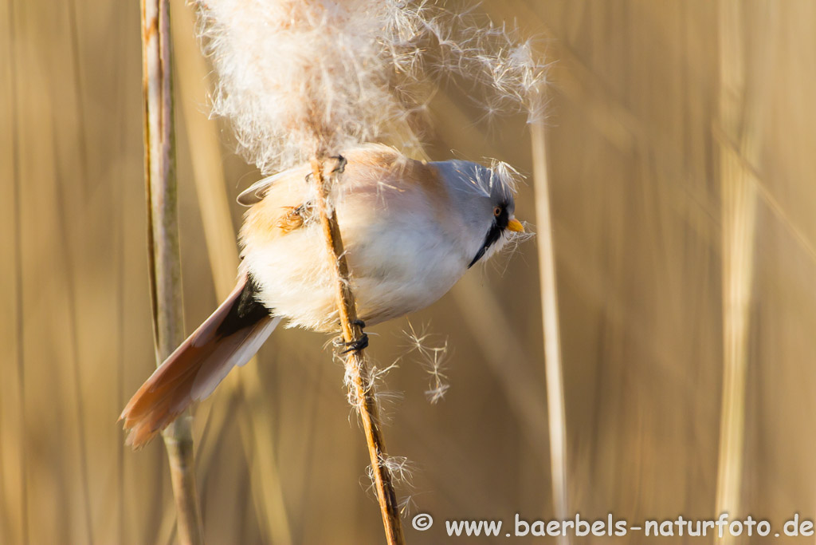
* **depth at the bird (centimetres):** 24.9
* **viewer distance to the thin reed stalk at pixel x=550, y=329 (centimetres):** 26.3
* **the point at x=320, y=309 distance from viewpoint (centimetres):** 25.4
